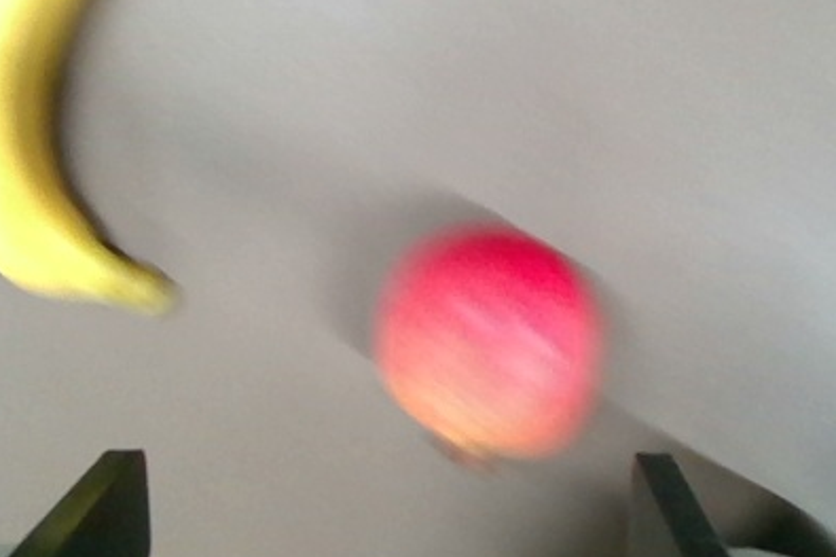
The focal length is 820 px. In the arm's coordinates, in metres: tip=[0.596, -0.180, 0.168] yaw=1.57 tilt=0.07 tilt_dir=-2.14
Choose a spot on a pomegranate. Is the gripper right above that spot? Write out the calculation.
Pomegranate: at (487, 352)
Going straight down, the gripper lands at: (428, 361)
Gap right in the picture ≈ 0.019 m
Gap up in the picture ≈ 0.004 m
Picture right, in the arm's axes = (cos(yaw), sin(yaw)) = (cos(1.57), sin(1.57)) = (0.001, 1.000)
Picture up, in the arm's axes = (-sin(yaw), cos(yaw)) = (-1.000, 0.001)
Move = gap right × picture right + gap up × picture up = 0.019 × (0.001, 1.000) + 0.004 × (-1.000, 0.001) = (-0.004, 0.019) m
New position = tip + move = (0.596, -0.180) + (-0.004, 0.019) = (0.592, -0.161) m
Length of the move = √((-0.004)² + 0.019²) = 0.019 m
Lined up (within 0.02 m)? 0.019 < 0.02, so yes
